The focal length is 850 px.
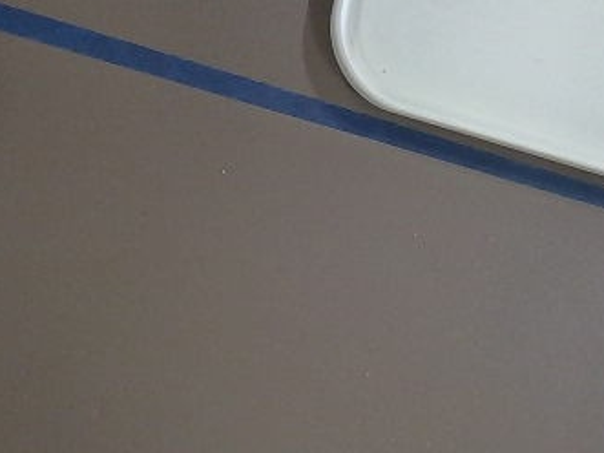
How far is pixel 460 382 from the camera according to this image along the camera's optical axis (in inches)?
14.68

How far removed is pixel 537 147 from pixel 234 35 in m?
0.14

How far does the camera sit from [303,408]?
0.35 m

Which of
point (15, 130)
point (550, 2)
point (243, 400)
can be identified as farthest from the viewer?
point (550, 2)

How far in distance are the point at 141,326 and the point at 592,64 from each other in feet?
0.78

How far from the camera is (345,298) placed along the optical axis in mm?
355

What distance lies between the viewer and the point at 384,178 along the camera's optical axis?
0.36 meters

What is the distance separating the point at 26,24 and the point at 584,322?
274 millimetres

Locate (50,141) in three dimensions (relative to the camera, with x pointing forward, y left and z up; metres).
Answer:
(0.317, 0.093, 0.031)

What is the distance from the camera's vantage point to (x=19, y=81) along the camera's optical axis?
1.030ft

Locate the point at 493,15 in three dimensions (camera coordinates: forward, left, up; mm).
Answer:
(382, -85, 93)

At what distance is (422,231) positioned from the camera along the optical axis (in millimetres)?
369

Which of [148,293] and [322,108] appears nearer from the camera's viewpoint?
[148,293]

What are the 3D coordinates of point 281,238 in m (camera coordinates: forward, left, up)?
(0.346, 0.008, -0.005)

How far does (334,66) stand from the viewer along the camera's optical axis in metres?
0.36

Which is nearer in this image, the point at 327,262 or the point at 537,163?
the point at 327,262

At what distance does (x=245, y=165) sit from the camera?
13.47 inches

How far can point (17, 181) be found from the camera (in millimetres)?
312

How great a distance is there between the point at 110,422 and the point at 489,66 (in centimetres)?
22.1

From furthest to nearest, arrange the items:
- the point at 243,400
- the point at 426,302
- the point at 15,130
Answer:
1. the point at 426,302
2. the point at 243,400
3. the point at 15,130

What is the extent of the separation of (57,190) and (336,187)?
0.11m

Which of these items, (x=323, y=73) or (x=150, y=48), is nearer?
(x=150, y=48)

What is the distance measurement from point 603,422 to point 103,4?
290 mm
